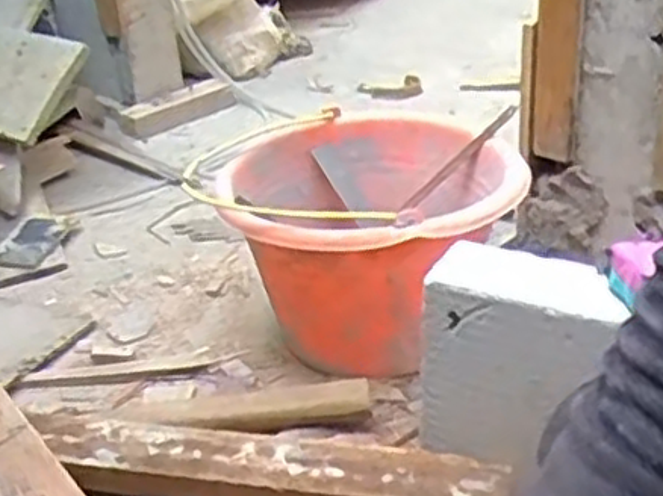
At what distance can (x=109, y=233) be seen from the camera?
4.194ft

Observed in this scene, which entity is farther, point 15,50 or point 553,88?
point 15,50

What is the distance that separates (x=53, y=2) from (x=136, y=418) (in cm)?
87.5

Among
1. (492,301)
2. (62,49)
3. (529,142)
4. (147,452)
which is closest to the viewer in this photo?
(492,301)

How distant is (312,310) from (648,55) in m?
0.382

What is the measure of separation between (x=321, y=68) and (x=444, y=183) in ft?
2.547

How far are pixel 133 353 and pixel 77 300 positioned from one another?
0.146 meters

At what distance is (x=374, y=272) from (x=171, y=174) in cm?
63.8

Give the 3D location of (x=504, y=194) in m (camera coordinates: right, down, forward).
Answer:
(0.154, -0.048, 0.881)

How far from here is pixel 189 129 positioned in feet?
5.192

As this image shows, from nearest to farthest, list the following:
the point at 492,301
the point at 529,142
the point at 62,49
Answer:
the point at 492,301 < the point at 529,142 < the point at 62,49

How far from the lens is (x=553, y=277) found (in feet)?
2.400

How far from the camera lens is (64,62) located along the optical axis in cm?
133.2

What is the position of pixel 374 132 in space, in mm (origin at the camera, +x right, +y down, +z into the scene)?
(46, -126, 1061)

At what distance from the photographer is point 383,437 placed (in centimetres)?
88.2

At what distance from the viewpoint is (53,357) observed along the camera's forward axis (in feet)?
3.341

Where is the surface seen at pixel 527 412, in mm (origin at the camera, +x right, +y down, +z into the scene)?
(150, 127, 754)

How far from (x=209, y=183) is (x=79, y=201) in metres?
0.482

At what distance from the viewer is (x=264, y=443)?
0.815 metres

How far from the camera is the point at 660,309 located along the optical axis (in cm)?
29.8

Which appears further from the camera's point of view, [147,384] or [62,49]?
[62,49]

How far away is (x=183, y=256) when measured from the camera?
1.194 m

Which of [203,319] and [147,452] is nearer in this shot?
[147,452]
